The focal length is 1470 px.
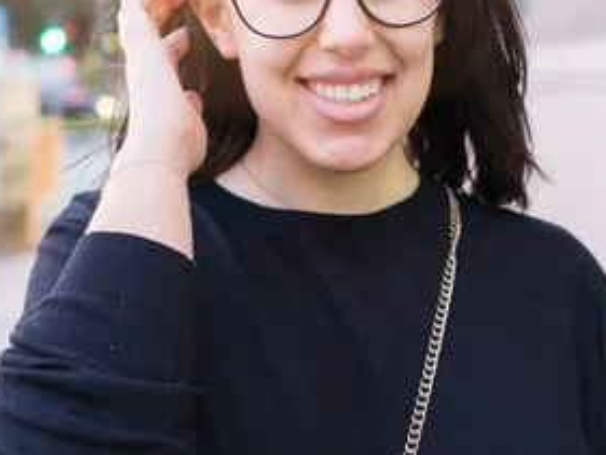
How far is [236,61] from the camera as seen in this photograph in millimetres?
1718

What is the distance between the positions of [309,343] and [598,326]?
35 centimetres

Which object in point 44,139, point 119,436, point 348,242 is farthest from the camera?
point 44,139

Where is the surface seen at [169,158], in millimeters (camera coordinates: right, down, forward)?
(-135, -70, 1481)

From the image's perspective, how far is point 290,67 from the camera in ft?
4.93

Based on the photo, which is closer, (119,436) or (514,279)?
(119,436)

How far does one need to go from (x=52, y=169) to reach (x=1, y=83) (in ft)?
7.69

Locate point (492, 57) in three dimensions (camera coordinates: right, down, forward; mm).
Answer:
(227, -204, 1770)

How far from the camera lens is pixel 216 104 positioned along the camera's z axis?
1.72 m

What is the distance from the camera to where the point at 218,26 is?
1605mm

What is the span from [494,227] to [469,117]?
0.20 meters

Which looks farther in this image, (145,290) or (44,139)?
(44,139)

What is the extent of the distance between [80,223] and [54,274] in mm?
63

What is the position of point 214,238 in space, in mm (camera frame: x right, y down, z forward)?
(-93, 11, 1547)

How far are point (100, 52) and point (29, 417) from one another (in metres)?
1.39

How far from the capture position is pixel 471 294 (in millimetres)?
1572

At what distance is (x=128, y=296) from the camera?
4.47 feet

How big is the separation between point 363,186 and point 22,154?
46.9 ft

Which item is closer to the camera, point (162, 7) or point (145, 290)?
point (145, 290)

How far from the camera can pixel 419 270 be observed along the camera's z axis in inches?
62.1

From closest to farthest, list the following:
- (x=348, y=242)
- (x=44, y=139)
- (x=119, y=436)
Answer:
(x=119, y=436) < (x=348, y=242) < (x=44, y=139)

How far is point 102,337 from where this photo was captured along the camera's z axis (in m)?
1.35

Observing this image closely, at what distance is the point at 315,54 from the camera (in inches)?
58.6
